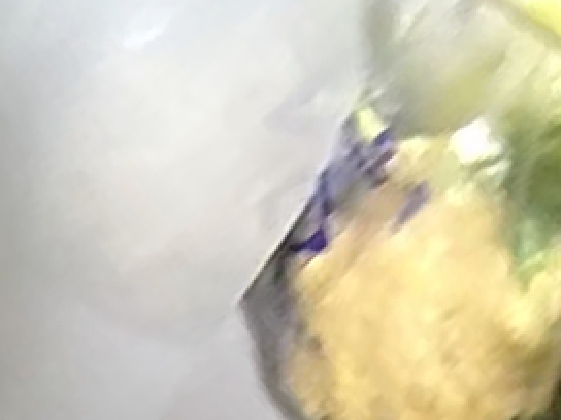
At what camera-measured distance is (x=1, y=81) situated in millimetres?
661

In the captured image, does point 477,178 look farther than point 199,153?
No

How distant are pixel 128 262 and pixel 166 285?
23 mm

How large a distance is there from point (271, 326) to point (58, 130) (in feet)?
0.52

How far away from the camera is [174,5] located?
26.25 inches

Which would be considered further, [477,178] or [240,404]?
[240,404]

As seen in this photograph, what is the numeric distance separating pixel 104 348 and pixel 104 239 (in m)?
0.06

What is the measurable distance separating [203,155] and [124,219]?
5.2 centimetres

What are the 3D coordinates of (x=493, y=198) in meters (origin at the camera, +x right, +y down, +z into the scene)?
(0.101, -0.005, 0.628)

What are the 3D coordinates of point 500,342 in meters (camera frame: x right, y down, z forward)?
(0.104, 0.063, 0.636)

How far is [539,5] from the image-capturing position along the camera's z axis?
1.582ft

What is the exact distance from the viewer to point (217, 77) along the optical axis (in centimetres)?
68.4

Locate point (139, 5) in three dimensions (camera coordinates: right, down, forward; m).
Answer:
(-0.070, -0.102, 0.664)

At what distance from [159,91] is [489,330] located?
20.4cm

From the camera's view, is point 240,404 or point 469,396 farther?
point 240,404

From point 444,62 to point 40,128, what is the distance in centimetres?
20.4

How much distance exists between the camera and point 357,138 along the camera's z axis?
658 millimetres

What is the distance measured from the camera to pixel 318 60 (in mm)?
689

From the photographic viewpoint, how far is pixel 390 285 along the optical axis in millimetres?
650

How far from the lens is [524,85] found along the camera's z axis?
0.65 metres

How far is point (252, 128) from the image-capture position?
27.30 inches
